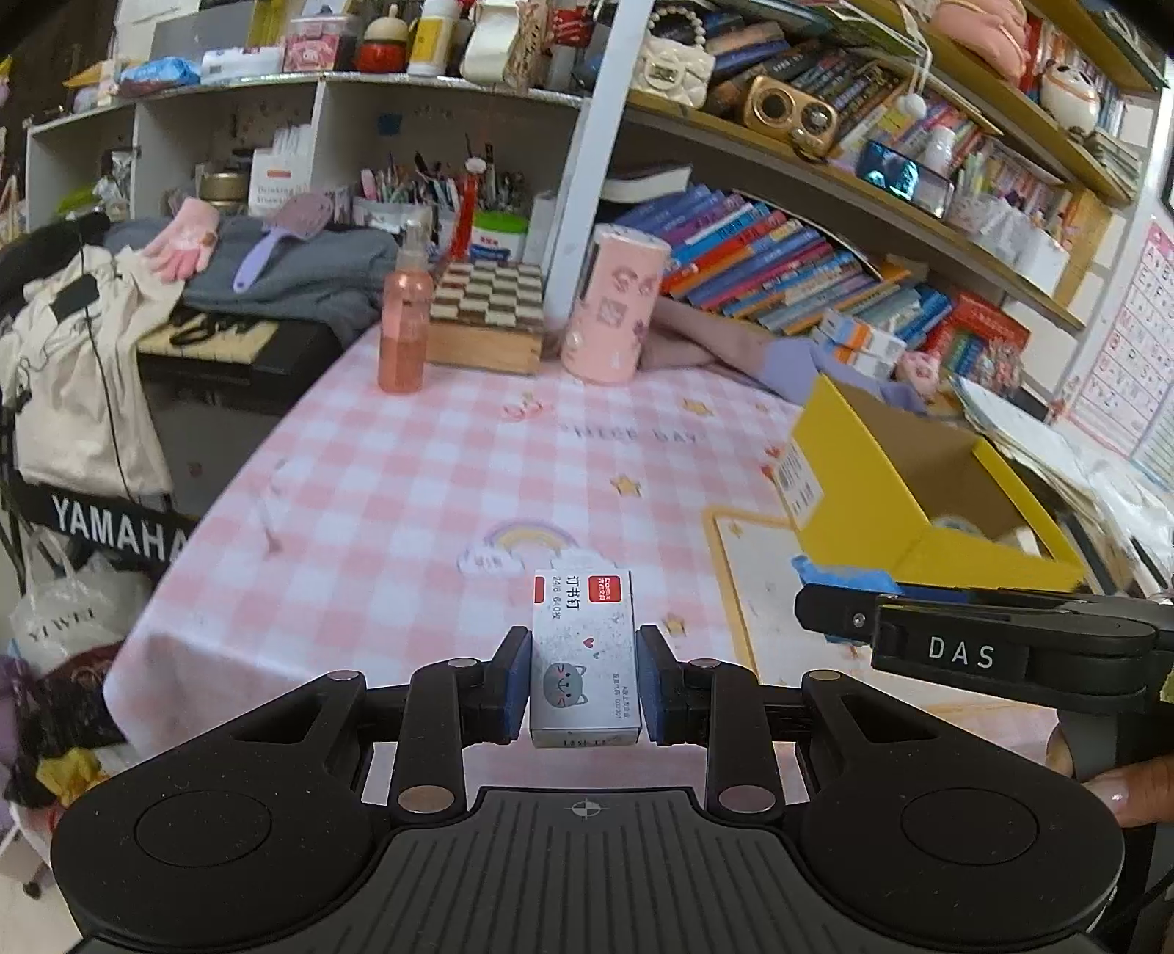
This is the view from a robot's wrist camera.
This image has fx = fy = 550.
I'd like the distance from the camera to the small white staple box seen at [585, 697].
Answer:
approx. 131 mm
Does the pink cylinder seen at [625, 260] measure less than 50 mm from side to side?
Answer:
no
What's the depth to the wooden chessboard box seen at [486, 323]?
Answer:
approx. 537 mm
